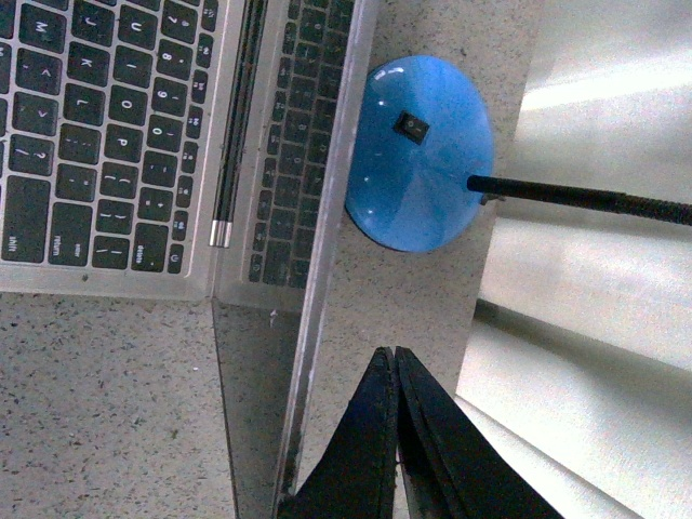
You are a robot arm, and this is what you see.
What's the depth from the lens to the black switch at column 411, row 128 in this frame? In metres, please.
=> 0.27 metres
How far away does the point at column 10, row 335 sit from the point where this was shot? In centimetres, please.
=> 22 centimetres
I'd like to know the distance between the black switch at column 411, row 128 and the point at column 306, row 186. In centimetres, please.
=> 20 centimetres
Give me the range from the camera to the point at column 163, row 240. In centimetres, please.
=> 24 centimetres
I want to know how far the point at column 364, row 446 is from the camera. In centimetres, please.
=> 7 centimetres
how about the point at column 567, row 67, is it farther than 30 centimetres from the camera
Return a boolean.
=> True
